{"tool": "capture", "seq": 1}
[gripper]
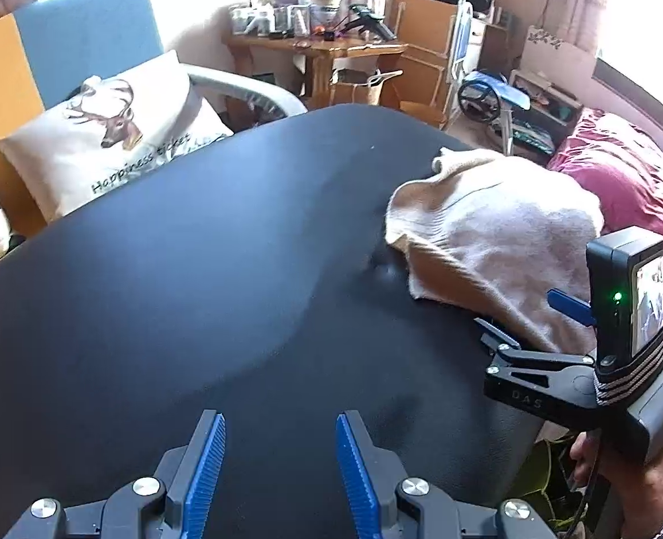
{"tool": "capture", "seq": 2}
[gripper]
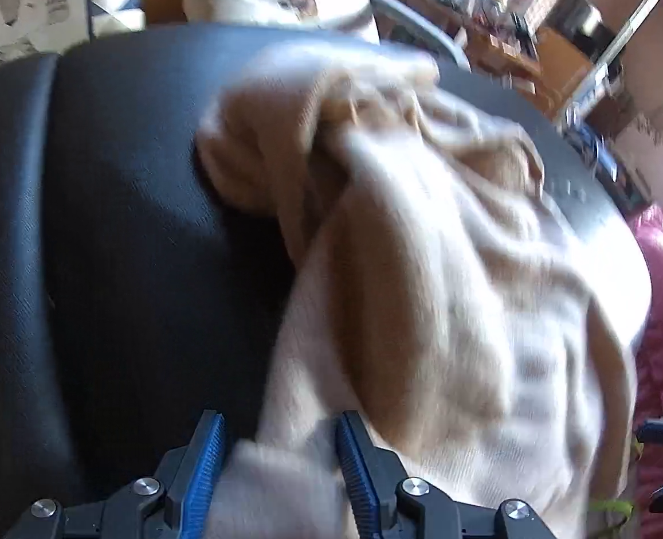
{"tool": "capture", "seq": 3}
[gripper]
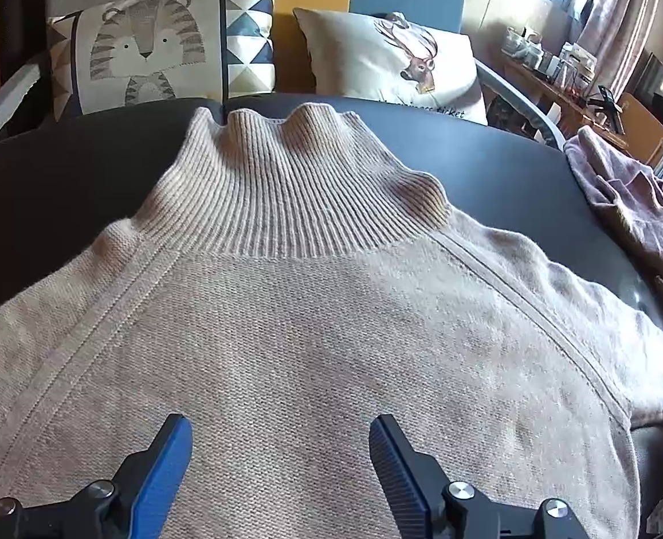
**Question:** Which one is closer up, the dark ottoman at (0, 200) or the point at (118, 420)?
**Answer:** The point at (118, 420).

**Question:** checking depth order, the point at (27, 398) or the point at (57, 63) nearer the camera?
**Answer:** The point at (27, 398).

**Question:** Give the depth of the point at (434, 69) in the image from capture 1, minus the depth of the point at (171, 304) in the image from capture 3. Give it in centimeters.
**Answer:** 172.0 cm.

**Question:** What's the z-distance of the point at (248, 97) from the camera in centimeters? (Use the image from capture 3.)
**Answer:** 37.3 cm.

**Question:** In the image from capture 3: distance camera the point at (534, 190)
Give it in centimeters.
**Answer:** 39.4 cm.

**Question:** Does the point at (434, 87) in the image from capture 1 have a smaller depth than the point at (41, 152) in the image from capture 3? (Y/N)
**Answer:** N.

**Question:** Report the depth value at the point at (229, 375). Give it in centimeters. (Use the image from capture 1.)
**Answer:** 26.2 cm.

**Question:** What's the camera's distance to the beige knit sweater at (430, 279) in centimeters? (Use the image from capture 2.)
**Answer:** 12.3 cm.

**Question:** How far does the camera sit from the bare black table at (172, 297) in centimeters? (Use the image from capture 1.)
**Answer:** 30.6 cm.

